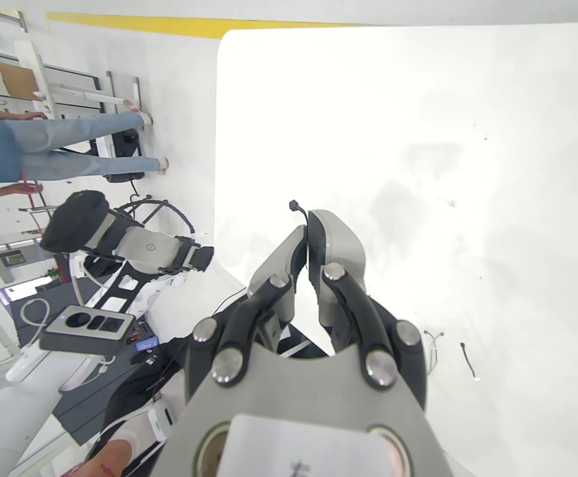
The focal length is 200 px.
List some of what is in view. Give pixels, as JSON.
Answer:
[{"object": "zip tie", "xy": [296, 208]}]

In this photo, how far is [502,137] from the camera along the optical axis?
226mm

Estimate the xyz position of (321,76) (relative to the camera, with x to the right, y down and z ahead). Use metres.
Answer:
(0.025, -0.236, 0.322)

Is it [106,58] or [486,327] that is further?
[106,58]

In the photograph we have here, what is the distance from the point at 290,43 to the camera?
0.337 m

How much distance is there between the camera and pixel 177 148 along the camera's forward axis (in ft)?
6.244

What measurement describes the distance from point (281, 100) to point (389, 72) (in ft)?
0.628

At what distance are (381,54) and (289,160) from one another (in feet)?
0.694

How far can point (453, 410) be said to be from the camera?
13.17 inches

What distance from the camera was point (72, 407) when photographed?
10.085 feet

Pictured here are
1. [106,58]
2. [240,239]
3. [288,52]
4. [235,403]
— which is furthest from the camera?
[106,58]

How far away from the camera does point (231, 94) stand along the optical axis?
439 mm

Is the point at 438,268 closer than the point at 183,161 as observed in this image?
Yes

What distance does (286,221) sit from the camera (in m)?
0.441

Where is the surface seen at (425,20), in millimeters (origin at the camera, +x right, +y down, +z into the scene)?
(454, -768, 764)

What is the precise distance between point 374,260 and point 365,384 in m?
0.314

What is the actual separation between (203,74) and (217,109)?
138.4 centimetres

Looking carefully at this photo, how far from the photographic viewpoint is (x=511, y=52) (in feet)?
0.675
